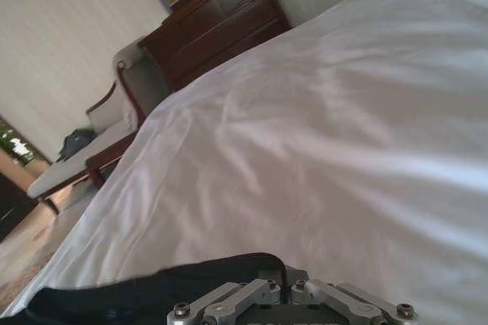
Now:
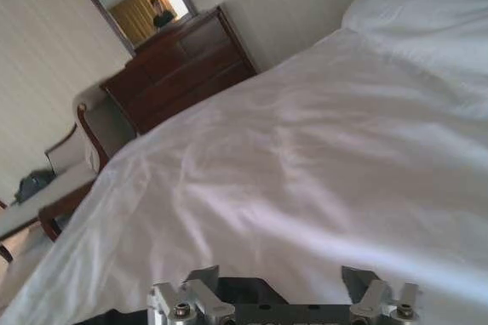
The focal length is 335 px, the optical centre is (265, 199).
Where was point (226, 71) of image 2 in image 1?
[263, 29]
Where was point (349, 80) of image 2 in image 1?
[395, 20]
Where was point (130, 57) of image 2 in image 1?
[167, 15]
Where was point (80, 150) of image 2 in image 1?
[119, 108]
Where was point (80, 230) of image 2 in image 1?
[128, 171]
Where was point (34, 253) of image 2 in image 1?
[78, 205]
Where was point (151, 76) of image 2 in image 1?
[187, 35]
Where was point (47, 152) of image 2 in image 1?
[88, 112]
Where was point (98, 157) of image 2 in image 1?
[136, 115]
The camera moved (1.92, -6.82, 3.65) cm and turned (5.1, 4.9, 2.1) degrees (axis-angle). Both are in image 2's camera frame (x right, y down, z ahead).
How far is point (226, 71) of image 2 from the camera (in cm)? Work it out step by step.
Same point in image 1: (263, 29)
Lens distortion: small
With the camera's turn undone = (263, 29) rotated by (-5.1, -4.9, -2.1) degrees = (229, 65)
Parallax in y = 65 - 71 = -6 px, too small to triangulate
Depth: about 265.6 cm
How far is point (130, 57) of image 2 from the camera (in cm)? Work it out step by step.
Same point in image 1: (167, 15)
Lens distortion: small
With the camera's turn undone = (167, 15) rotated by (-5.1, -4.9, -2.1) degrees = (134, 52)
Parallax in y = 52 - 57 = -5 px, too small to triangulate
Depth: about 296.6 cm
